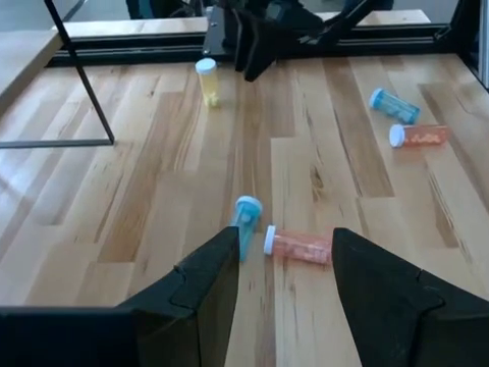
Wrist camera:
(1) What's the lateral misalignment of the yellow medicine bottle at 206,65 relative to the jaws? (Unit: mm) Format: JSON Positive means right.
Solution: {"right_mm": -84}
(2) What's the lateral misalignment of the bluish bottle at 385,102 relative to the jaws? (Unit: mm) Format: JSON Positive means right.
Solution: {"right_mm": 154}
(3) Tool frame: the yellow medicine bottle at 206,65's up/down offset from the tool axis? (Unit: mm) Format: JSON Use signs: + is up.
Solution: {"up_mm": 56}
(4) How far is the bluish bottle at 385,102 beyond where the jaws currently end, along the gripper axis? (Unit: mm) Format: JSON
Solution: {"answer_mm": 356}
